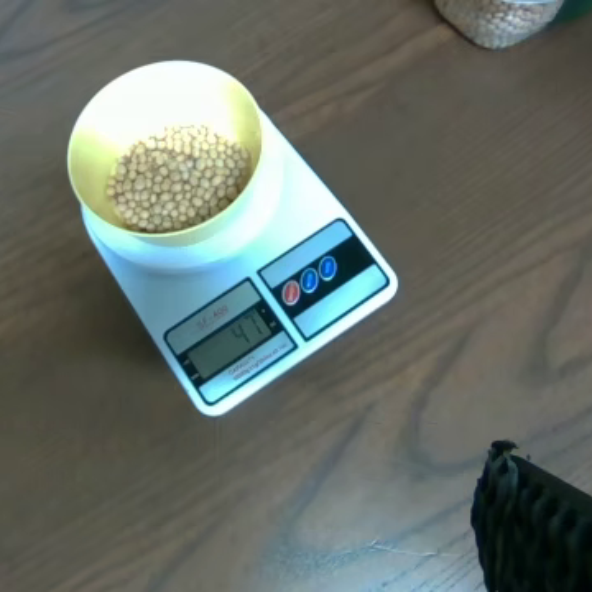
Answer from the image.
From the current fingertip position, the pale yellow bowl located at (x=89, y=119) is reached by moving 8.8 cm to the left, 2.5 cm up and 27.5 cm forward.
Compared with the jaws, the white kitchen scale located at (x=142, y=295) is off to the left.
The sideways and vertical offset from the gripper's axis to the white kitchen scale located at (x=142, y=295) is 5.8 cm to the left and 8.0 cm down.
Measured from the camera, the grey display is 33.8 cm away.
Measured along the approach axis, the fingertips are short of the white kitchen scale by 24.2 cm.
